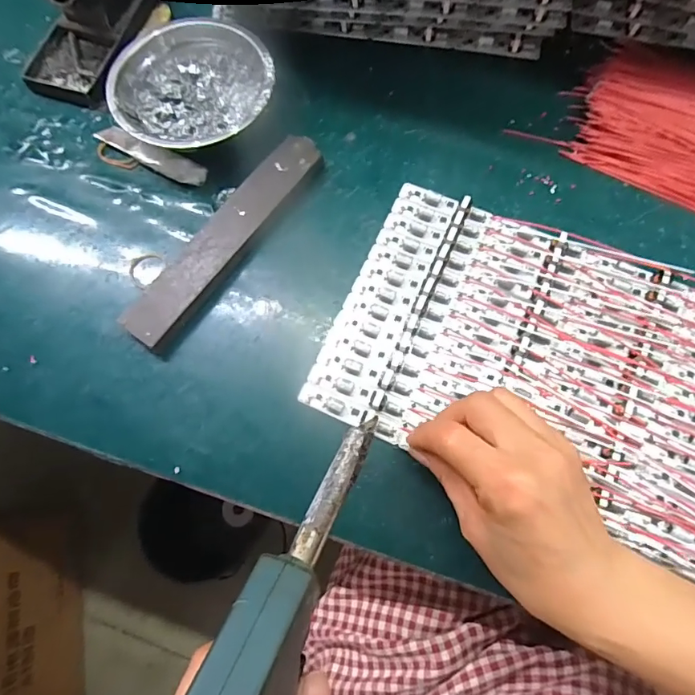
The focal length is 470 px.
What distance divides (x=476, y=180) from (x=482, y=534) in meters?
0.265

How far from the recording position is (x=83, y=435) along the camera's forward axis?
0.321 meters

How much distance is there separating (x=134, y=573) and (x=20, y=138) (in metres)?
0.961

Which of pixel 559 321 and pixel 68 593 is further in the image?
pixel 68 593

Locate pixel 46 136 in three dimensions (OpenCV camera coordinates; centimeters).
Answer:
(-25.8, -18.1, 40.1)

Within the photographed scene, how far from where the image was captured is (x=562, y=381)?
1.051ft

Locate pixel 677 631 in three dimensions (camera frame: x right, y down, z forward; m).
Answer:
(0.157, 0.135, 0.220)

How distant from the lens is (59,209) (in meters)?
0.375

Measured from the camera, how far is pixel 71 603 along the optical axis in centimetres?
91.0

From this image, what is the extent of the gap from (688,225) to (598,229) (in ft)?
0.222

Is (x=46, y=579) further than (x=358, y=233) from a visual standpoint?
Yes

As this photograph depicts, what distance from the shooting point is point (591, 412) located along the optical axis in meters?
0.308

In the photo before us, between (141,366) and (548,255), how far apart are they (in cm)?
30.9

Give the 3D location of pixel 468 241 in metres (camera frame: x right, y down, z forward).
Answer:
(0.091, -0.080, 0.351)

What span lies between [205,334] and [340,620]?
25.2 centimetres

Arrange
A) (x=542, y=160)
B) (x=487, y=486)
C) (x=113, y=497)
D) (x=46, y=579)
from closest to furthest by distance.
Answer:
(x=487, y=486) < (x=542, y=160) < (x=46, y=579) < (x=113, y=497)

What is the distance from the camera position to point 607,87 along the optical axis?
373mm

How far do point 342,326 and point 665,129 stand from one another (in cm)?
29.7

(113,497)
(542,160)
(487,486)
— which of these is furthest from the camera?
(113,497)

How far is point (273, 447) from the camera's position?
314 mm

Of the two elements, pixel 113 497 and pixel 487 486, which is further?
pixel 113 497

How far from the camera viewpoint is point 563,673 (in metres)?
0.311

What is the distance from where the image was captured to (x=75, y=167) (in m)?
0.389
